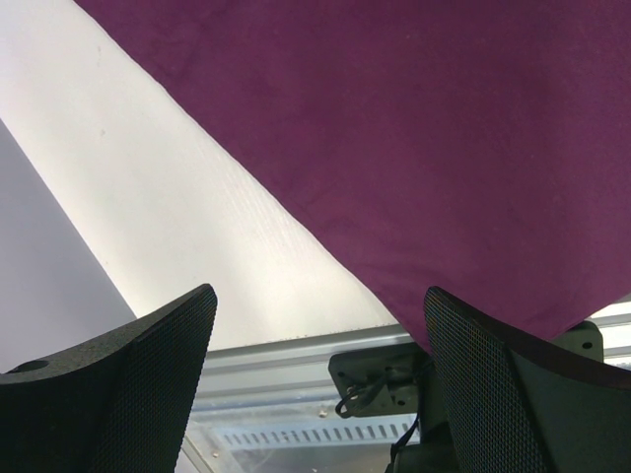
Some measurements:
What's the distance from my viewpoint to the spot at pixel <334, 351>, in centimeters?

~31.9 cm.

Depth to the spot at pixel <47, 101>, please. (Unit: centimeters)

~25.4 cm.

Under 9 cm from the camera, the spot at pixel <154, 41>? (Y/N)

N.

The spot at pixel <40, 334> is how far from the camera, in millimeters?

~312 mm.

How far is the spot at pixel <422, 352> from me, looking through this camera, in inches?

~11.7 in.

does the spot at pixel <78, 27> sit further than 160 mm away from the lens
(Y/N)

Y.

